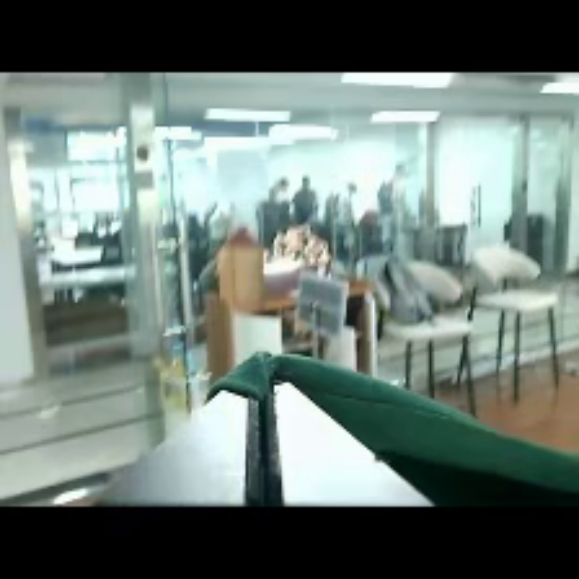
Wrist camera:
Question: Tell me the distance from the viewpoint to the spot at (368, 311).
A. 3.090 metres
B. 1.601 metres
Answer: A

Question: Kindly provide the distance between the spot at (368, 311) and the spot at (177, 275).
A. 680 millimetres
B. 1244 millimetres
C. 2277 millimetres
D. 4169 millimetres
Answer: B

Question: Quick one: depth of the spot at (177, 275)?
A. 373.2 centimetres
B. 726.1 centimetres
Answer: A

